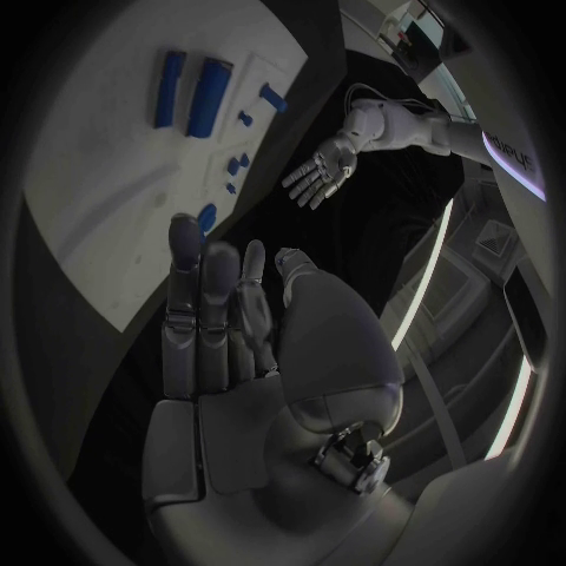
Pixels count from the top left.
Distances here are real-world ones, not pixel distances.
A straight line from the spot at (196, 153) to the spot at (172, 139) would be 0.047 m long.
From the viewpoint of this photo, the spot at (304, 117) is 0.374 m away.
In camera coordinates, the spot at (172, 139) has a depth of 0.104 m.
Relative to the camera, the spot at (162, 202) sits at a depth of 0.144 m.
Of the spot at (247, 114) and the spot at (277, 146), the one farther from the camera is the spot at (277, 146).
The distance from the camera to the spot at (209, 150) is 0.165 m.
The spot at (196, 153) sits 0.148 m from the camera.
